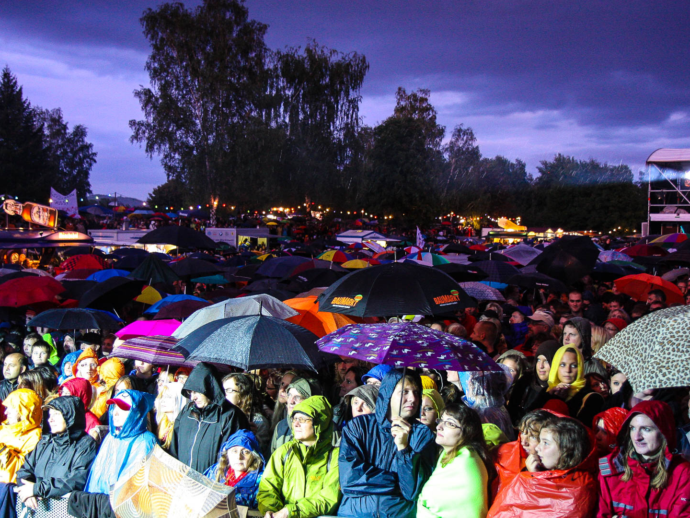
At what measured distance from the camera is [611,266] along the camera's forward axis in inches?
487

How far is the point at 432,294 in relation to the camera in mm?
5297

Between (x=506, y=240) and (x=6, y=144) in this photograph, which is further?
(x=6, y=144)

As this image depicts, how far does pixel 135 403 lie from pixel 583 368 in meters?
3.14

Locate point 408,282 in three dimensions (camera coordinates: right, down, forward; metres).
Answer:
(0.54, 0.20, 5.37)

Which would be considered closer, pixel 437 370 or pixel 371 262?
pixel 437 370

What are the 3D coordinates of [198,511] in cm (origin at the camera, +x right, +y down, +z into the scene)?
(-75, 128, 325)

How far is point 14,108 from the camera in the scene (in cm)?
4592

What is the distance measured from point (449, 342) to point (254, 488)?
4.85 feet

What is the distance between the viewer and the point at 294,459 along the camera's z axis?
141 inches

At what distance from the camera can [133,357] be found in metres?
5.30

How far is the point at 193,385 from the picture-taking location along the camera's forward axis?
4.22 m

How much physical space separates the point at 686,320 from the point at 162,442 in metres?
3.38

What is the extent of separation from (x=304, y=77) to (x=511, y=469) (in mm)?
35438

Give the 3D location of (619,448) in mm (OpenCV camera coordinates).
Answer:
(1305, 900, 3003)

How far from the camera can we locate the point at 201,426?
4.08 meters

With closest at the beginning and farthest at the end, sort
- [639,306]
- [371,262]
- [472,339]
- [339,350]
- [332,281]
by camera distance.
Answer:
[339,350] < [472,339] < [639,306] < [332,281] < [371,262]

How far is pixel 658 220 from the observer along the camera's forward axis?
32506mm

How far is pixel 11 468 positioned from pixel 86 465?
0.61 metres

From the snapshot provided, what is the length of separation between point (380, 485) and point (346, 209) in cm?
3678

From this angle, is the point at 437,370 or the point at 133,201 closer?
the point at 437,370

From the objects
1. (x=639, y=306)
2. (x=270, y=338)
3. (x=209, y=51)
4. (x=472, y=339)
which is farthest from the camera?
(x=209, y=51)

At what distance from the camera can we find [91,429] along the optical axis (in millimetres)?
4465
